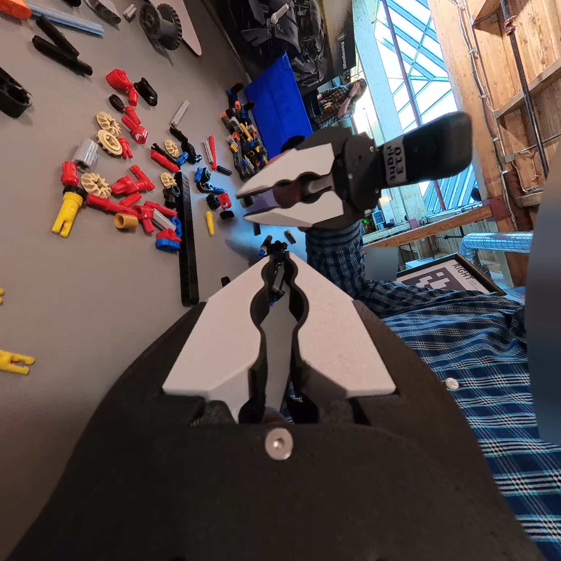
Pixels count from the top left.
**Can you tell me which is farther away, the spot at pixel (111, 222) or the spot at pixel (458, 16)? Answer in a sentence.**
The farther one is the spot at pixel (458, 16).

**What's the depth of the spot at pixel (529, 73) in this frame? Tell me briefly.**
Estimated at 2.86 meters.

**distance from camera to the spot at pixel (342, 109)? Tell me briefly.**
2.95 meters or so.

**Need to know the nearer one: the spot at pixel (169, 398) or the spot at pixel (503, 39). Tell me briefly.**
Should be the spot at pixel (169, 398).

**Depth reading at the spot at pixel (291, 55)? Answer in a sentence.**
The camera is 0.57 meters from the spot at pixel (291, 55).

